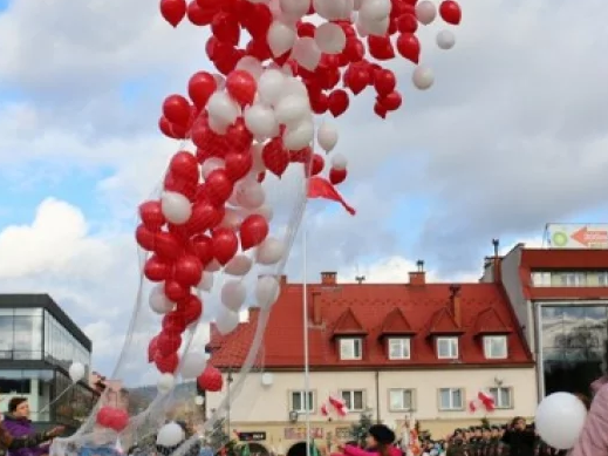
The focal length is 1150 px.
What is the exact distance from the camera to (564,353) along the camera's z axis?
56086 millimetres

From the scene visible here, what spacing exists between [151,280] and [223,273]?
43 centimetres

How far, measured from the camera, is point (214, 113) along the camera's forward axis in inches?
235

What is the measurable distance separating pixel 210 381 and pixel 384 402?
49.4 metres

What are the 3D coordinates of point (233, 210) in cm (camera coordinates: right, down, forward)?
(-39, -10, 639)

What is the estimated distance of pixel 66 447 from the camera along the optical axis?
813 centimetres

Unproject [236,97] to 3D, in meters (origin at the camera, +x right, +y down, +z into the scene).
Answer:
(-0.35, -0.68, 5.98)

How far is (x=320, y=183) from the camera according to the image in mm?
7047

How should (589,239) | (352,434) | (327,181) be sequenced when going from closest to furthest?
1. (327,181)
2. (352,434)
3. (589,239)

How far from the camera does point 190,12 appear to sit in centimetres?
609

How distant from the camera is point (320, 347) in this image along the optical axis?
5579 cm

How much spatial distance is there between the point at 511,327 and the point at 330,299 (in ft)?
29.4

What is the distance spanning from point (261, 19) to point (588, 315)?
5237 cm

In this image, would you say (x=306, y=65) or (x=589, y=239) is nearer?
(x=306, y=65)

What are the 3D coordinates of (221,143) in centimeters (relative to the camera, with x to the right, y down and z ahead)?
(-44, -45, 610)

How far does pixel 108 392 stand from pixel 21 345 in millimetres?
51727

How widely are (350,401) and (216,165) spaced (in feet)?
165

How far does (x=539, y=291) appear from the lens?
56732mm

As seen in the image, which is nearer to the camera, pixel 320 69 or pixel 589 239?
pixel 320 69

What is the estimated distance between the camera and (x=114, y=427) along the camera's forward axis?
7.40 m

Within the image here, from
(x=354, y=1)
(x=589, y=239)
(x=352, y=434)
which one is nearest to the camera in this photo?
(x=354, y=1)

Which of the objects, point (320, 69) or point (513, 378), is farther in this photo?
point (513, 378)

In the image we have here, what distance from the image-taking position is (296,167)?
662 cm
